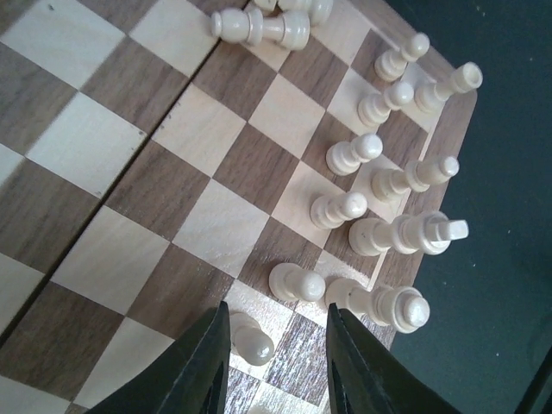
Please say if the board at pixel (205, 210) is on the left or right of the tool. I'm going with left.
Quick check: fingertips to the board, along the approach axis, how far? 0.051 m from the fingertips.
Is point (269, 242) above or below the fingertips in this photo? In the photo, point (269, 242) is above the fingertips.
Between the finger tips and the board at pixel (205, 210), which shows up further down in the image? The finger tips are further down in the image.
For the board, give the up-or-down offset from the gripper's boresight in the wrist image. Should be 0.011 m up.
